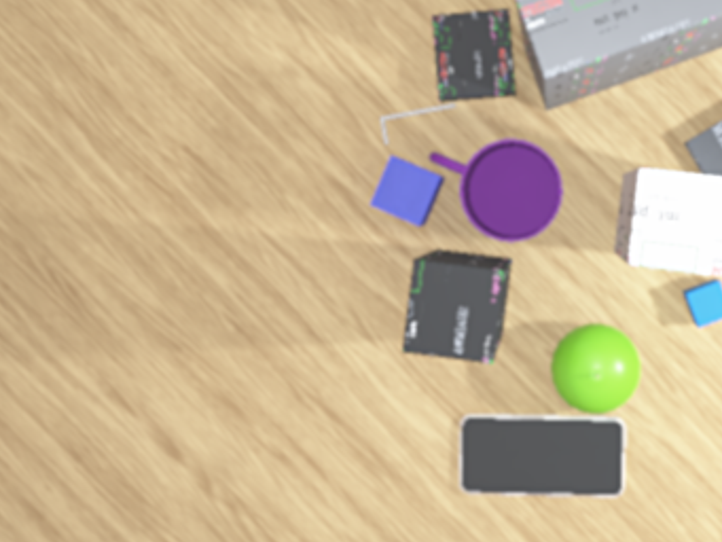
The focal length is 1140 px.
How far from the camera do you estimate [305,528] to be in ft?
3.638

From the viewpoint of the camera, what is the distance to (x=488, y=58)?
1.027 meters

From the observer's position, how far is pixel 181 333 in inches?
43.99

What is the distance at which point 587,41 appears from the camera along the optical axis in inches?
29.97

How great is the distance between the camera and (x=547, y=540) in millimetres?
1072

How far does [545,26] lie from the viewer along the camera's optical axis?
0.766 m

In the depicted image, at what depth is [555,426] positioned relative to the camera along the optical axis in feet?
3.463

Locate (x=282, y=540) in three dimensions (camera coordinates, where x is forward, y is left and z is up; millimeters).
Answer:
(1113, 71, -255)

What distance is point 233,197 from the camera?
1.101 meters

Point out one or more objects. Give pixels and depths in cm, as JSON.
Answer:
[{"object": "box", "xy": [657, 5], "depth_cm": 75.2}, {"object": "mug", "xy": [509, 189], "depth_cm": 105.3}, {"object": "block", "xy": [407, 191], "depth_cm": 102.4}]
